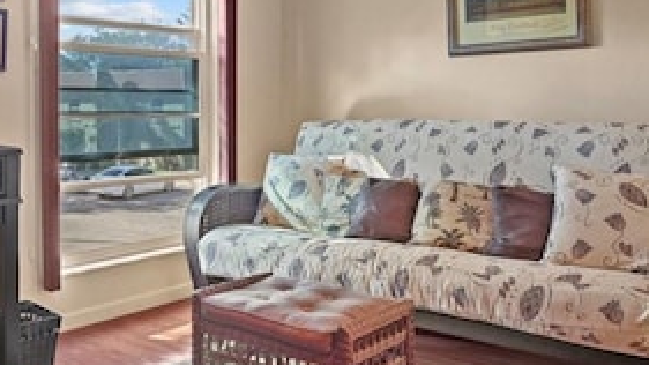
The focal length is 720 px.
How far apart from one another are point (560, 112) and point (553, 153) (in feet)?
1.34

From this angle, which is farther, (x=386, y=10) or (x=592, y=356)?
(x=386, y=10)

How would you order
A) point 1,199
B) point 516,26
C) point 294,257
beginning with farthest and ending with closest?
point 516,26 > point 294,257 > point 1,199

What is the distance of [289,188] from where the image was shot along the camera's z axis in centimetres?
368

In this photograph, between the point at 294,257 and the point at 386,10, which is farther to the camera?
the point at 386,10

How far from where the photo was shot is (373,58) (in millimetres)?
4317

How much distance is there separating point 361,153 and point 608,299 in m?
1.64

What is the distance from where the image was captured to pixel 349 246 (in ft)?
10.5

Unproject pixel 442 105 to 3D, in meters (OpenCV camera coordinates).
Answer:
(0.63, -0.44, 4.09)

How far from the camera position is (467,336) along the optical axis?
113 inches

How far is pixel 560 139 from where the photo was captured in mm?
3453

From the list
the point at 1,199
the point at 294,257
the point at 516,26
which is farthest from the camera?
the point at 516,26

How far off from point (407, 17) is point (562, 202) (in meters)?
1.58

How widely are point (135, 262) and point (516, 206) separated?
1.92 metres

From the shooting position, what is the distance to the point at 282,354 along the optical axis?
91.1 inches

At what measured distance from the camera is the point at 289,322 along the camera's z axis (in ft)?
7.48

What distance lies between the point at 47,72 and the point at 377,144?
5.73 feet

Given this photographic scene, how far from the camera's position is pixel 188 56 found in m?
4.08

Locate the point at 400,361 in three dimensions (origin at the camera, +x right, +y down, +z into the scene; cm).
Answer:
(23, 57, 249)

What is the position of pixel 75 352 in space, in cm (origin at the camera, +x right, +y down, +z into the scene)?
(-112, 75, 318)

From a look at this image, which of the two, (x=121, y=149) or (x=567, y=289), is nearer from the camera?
(x=567, y=289)

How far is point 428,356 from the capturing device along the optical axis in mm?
3392

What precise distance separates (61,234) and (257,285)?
1.27 m
